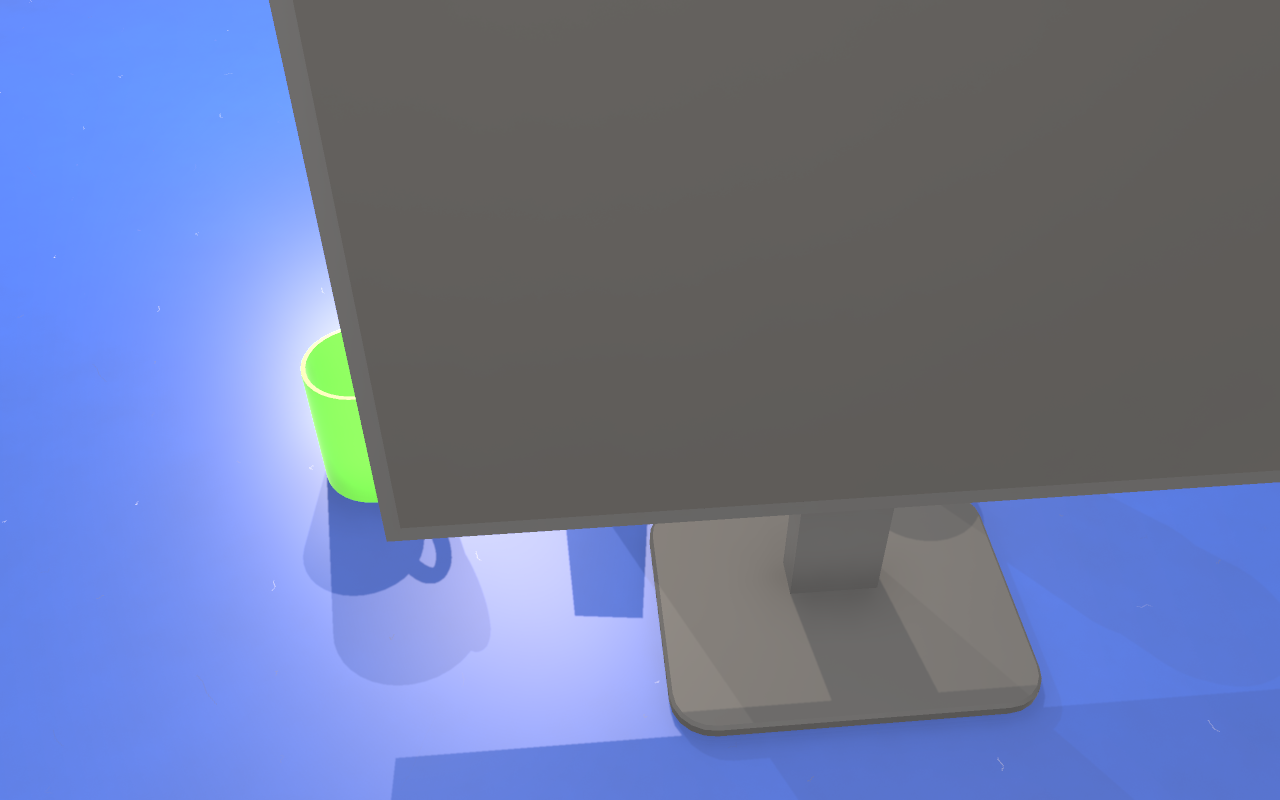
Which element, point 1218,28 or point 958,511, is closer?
point 1218,28

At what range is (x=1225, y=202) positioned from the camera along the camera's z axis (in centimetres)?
56.2

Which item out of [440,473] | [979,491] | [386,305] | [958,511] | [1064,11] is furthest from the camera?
[958,511]

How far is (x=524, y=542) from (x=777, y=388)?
25.1 cm

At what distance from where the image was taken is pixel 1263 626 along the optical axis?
746mm

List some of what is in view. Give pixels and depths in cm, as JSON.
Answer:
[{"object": "monitor", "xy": [799, 300], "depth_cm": 57.9}]

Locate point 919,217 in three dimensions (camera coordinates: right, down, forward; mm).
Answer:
(128, -83, 552)

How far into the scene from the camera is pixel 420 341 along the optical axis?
1.888ft

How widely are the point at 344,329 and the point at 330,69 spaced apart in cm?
13.3

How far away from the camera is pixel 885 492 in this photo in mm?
679

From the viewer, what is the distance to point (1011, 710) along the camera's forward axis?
69.7 cm

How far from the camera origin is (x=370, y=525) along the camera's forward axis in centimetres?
80.5

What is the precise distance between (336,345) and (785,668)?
0.361 m

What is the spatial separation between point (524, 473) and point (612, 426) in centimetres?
5.7

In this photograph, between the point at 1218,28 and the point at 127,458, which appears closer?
the point at 1218,28

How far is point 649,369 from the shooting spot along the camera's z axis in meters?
0.601

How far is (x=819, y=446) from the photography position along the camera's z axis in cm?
64.9

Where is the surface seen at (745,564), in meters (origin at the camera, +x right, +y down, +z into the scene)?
(0.067, 0.105, 0.769)
